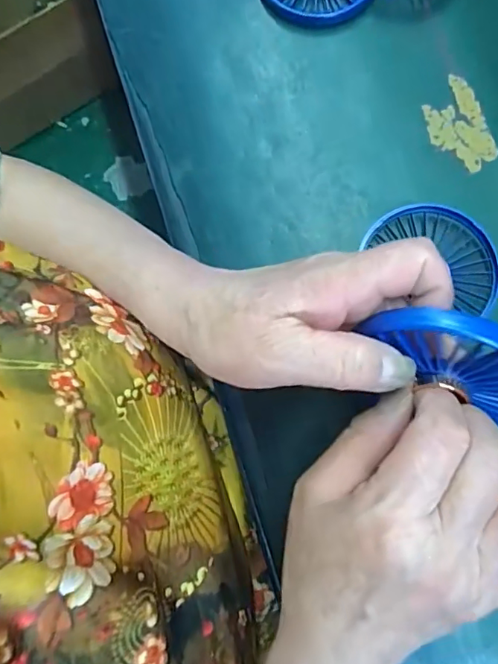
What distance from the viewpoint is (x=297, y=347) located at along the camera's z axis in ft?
0.618

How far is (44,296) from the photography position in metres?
0.229

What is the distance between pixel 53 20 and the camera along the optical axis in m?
0.891

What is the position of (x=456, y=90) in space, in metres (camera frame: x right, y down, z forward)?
(0.146, -0.169, 0.316)

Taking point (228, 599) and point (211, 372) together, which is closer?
point (211, 372)

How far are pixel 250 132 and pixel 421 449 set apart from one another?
0.246 metres

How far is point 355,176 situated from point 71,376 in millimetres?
216

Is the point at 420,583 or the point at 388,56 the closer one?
the point at 420,583

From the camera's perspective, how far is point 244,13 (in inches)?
13.54

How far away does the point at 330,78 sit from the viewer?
0.330 m

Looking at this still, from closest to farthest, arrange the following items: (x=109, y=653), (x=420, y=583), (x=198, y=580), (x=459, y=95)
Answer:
1. (x=420, y=583)
2. (x=109, y=653)
3. (x=198, y=580)
4. (x=459, y=95)

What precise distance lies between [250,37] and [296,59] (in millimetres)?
37

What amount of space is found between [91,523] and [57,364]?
6.3cm

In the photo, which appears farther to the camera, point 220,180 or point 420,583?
point 220,180

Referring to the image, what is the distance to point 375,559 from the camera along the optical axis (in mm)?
176

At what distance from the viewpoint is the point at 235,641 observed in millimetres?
235

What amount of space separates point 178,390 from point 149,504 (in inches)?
2.11

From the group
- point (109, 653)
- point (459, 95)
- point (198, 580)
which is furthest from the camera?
point (459, 95)

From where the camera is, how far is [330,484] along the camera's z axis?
20.5 cm

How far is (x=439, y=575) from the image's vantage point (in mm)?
171

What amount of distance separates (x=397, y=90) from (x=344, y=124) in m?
0.046

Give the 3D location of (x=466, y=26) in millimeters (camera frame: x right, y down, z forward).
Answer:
(156, -219, 320)

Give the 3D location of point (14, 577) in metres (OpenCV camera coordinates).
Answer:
(-0.070, 0.075, 0.176)
